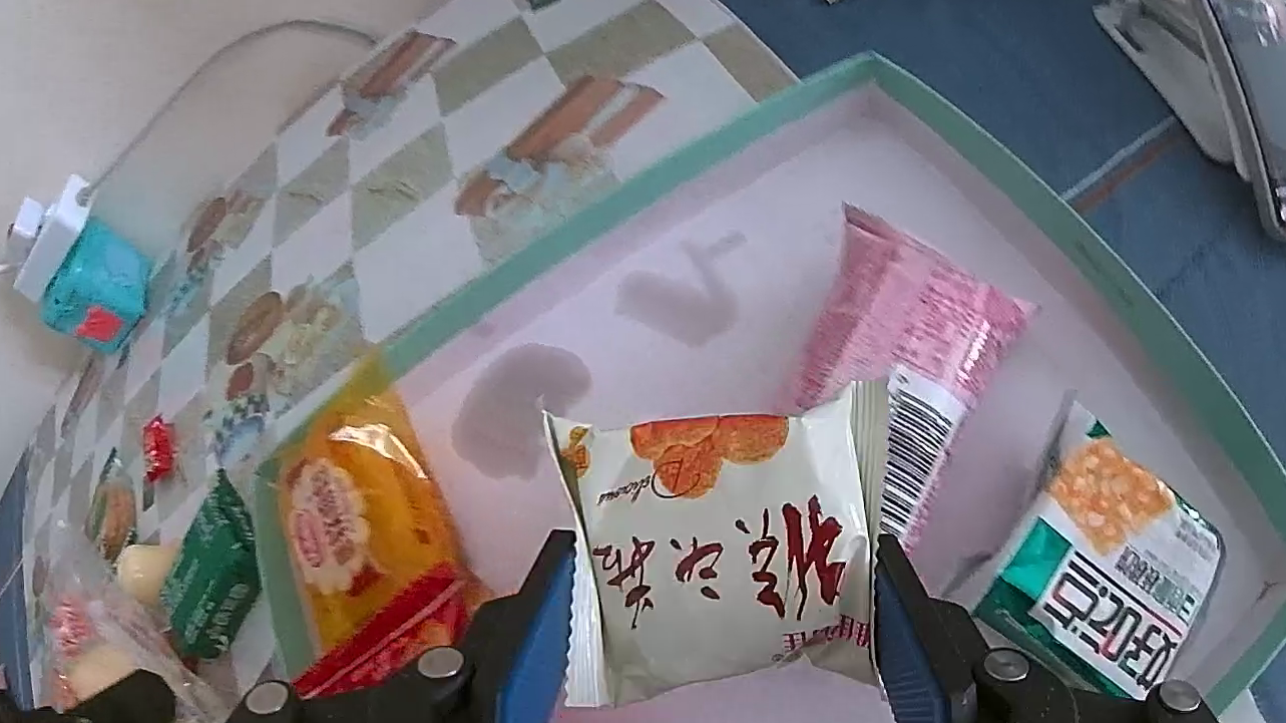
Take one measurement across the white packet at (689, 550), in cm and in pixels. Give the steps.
Actual span ≈ 5.3 cm
Endpoints: (590, 559), (869, 534)
Span in pixels = √((869 - 590)² + (559 - 534)²) = 280 px
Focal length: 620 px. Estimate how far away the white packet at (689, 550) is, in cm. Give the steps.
Distance from the camera = focal length · actual span / span in pixels = 620 · 5.3 / 280 = 11.7 cm
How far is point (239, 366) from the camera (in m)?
0.265
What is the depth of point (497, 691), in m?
0.070
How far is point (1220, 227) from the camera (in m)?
0.173
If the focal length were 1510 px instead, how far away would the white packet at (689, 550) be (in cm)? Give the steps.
Distance from the camera = focal length · actual span / span in pixels = 1510 · 5.3 / 280 = 28.6 cm
